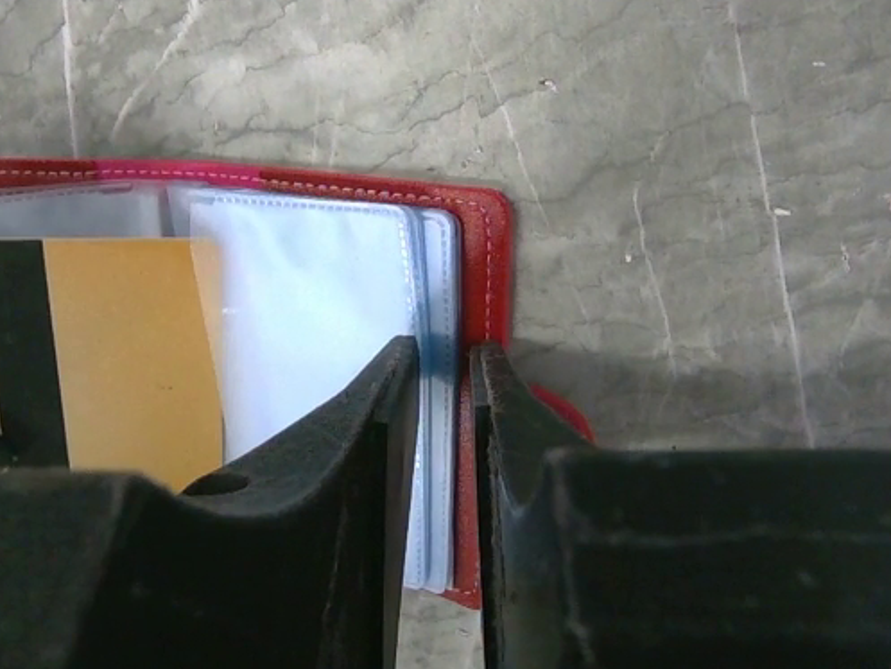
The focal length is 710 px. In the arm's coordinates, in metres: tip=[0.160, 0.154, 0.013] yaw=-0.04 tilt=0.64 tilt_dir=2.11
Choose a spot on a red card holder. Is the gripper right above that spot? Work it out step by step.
Red card holder: pixel (481, 210)
Where the gripper would land: (461, 344)
Offset right in the picture ~ 0.003 m
Offset up in the picture ~ 0.029 m
Picture right, in the arm's axes = (cos(yaw), sin(yaw)) = (cos(-0.04), sin(-0.04)) = (0.999, -0.040)
Picture up, in the arm's axes = (-sin(yaw), cos(yaw)) = (0.040, 0.999)
Move = offset right * picture right + offset up * picture up = 0.003 * (0.999, -0.040) + 0.029 * (0.040, 0.999) = (0.004, 0.029) m
Goal = tip + move = (0.160, 0.154) + (0.004, 0.029) = (0.164, 0.183) m
Distance to move = sqrt(0.004**2 + 0.029**2) = 0.029 m
Lined up (within 0.02 m)? 0.029 >= 0.02, so no
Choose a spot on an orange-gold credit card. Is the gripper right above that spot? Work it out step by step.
Orange-gold credit card: pixel (86, 338)
Where the gripper would land: (461, 344)
Offset right in the picture ~ -0.081 m
Offset up in the picture ~ -0.003 m
Picture right, in the arm's axes = (cos(yaw), sin(yaw)) = (cos(-0.04), sin(-0.04)) = (0.999, -0.040)
Picture up, in the arm's axes = (-sin(yaw), cos(yaw)) = (0.040, 0.999)
Move = offset right * picture right + offset up * picture up = -0.081 * (0.999, -0.040) + (-0.003) * (0.040, 0.999) = (-0.081, 0.000) m
Goal = tip + move = (0.160, 0.154) + (-0.081, 0.000) = (0.079, 0.154) m
Distance to move = sqrt((-0.081)**2 + 0.000**2) = 0.081 m
Lined up (within 0.02 m)? 0.081 >= 0.02, so no
